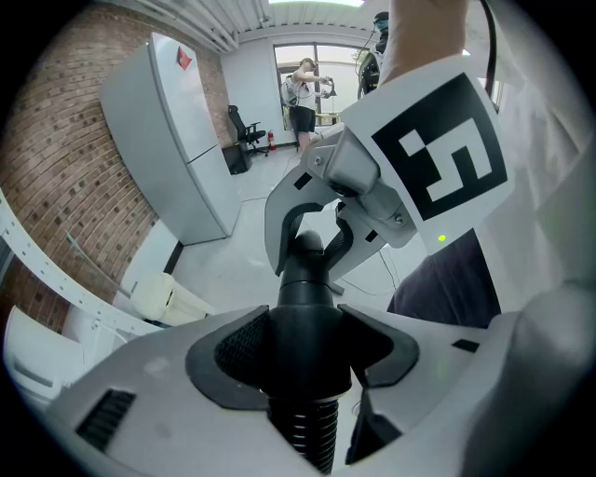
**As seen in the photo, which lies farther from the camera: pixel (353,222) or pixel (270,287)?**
pixel (270,287)

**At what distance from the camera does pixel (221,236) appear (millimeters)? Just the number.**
1124

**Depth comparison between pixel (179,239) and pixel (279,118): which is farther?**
pixel (279,118)

